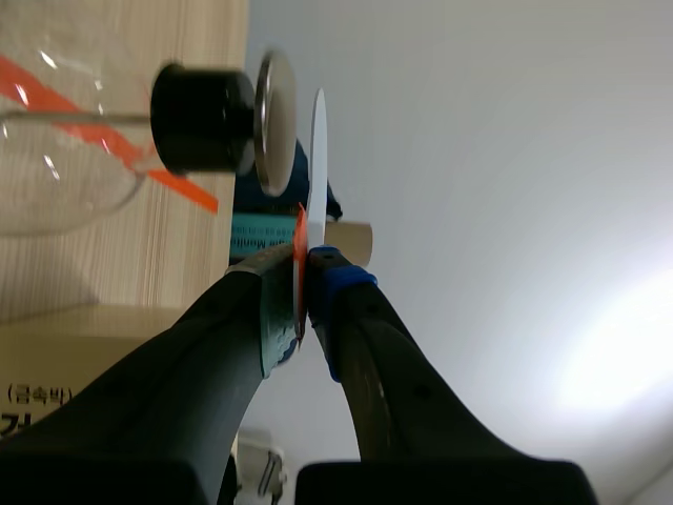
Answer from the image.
how far away is the metal disc seen at (276, 125) from the camera in this shot
[A] 7.0 centimetres
[B] 14.4 centimetres
[C] 29.4 centimetres
[D] 60.1 centimetres
[B]

How far does the camera sit from the surface at (406, 213)?
[A] 119.0 centimetres
[B] 229.6 centimetres
[C] 854.8 centimetres
[D] 443.0 centimetres
[A]

How much more distant than the surface at (159, 145) is the surface at (442, 19)?
[A] 74.5 centimetres
[B] 134.4 centimetres
[C] 242.5 centimetres
[A]

Could you check which is nearer to the camera, the surface at (74, 267) or the surface at (276, 481)?
[A] the surface at (74, 267)
[B] the surface at (276, 481)
[A]

How much more depth does the surface at (411, 239) have than the surface at (122, 314)?
[A] 622.3 centimetres
[B] 336.8 centimetres
[C] 98.6 centimetres
[D] 182.2 centimetres
[C]

Based on this photo, what's the distance between the surface at (411, 239) and the metal disc seen at (276, 125)?
[A] 240.5 centimetres
[B] 112.5 centimetres
[C] 513.9 centimetres
[D] 52.7 centimetres
[B]

